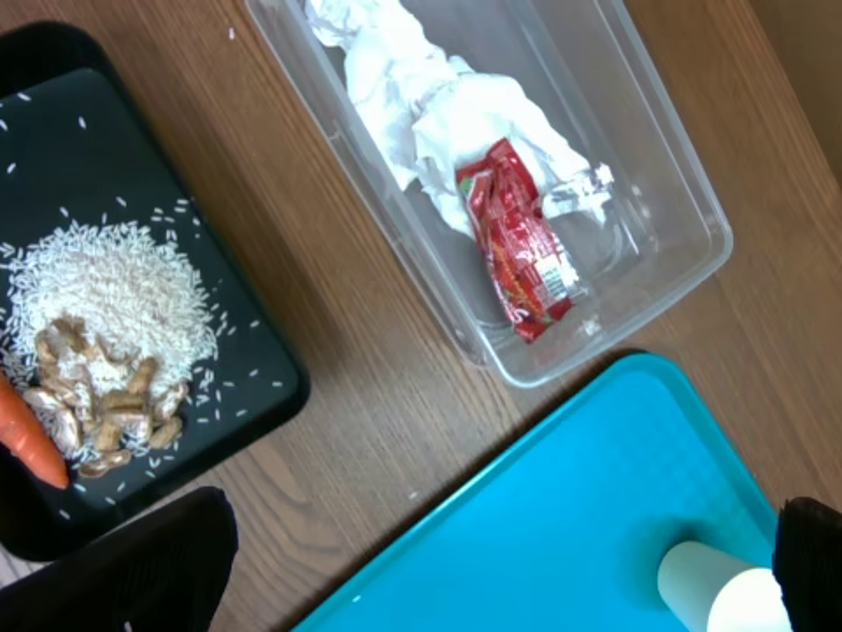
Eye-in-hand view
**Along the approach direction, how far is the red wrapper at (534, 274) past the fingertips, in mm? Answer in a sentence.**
In the gripper's forward direction, the gap from the tips to the red wrapper at (534, 274) measures 313 mm.

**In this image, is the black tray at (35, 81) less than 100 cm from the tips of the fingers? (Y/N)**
Y.

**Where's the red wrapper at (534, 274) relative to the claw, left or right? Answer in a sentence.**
In this image, the red wrapper at (534, 274) sits on the gripper's right.

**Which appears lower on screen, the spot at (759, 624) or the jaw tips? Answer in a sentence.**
The spot at (759, 624) is lower in the shot.

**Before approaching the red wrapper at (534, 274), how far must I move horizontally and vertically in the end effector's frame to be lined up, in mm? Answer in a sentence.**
The in-plane displacement from the gripper axis to the red wrapper at (534, 274) amounts to 19 mm to the right and 81 mm down.

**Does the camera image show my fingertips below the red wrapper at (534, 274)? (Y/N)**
Y.

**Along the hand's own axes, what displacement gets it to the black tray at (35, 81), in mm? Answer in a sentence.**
The hand-frame displacement from the fingertips to the black tray at (35, 81) is 291 mm to the left, 50 mm up and 306 mm forward.

